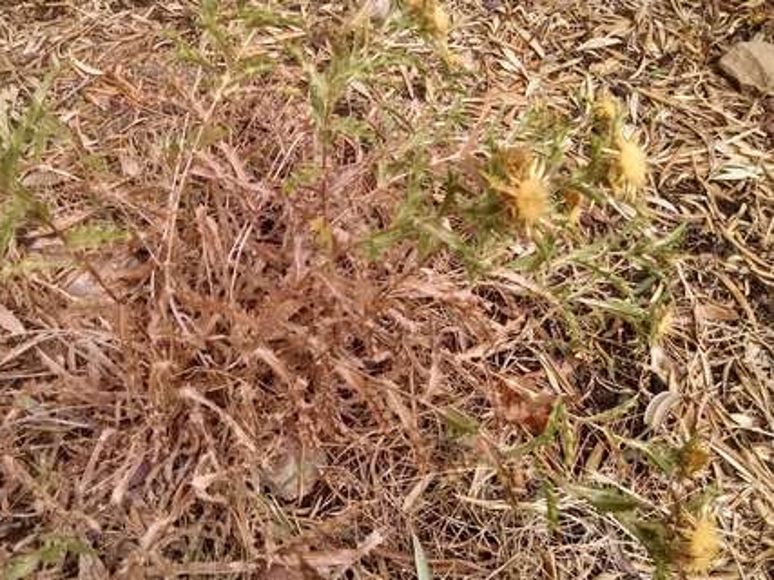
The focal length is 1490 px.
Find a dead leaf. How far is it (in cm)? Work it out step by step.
Position in the image: (522, 405)
Edge pixels: (495, 385), (546, 421)
Apparent size = sqrt((546 - 495)^2 + (421 - 385)^2) = 62 px
Actual size: about 3.3 cm
Distance = focal length * actual size / apparent size = 1490 * 3.3 / 62 = 79.3 cm
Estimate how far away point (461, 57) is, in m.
0.928
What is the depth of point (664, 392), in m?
0.821
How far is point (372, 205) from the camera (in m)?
0.819
